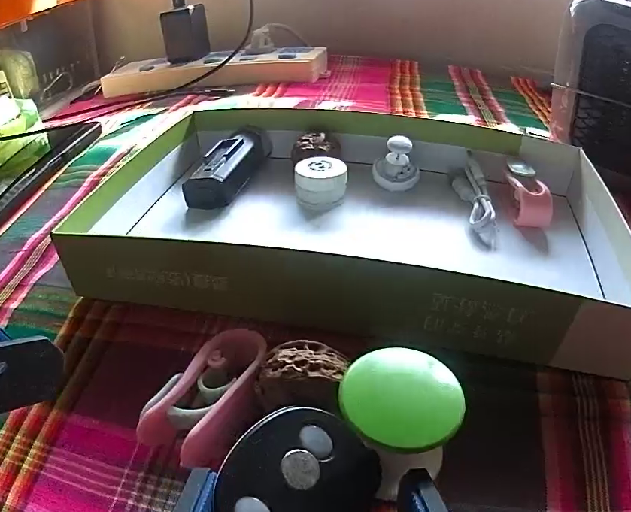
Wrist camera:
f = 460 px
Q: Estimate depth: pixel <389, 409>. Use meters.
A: It's about 0.110 m away.
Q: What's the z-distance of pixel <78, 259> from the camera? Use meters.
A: About 0.176 m.
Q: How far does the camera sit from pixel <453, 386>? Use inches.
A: Around 4.5 in.
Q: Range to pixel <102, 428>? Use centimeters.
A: About 14.0 cm.
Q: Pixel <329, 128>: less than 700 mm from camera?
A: Yes
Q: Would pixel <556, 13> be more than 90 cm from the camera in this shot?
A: No
